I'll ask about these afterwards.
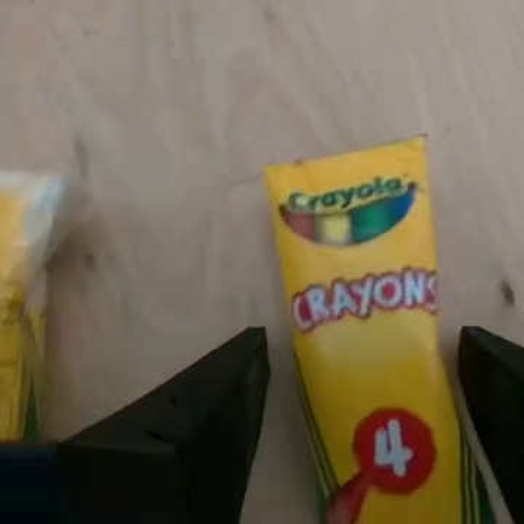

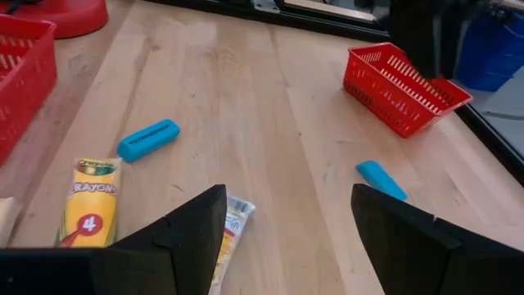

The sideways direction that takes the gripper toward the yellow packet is left.
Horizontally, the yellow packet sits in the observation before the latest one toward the right.
